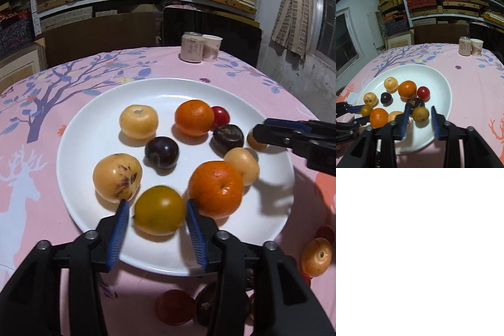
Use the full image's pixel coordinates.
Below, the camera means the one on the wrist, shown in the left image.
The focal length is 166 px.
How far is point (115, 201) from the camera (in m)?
0.126
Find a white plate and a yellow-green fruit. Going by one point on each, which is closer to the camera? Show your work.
White plate: at (95, 115), depth ≈ 19.3 cm
Yellow-green fruit: at (159, 214), depth ≈ 10.5 cm
Depths: 10.5 < 19.3
Closer: yellow-green fruit
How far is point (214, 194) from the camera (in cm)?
11.1
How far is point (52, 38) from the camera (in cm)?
74.6
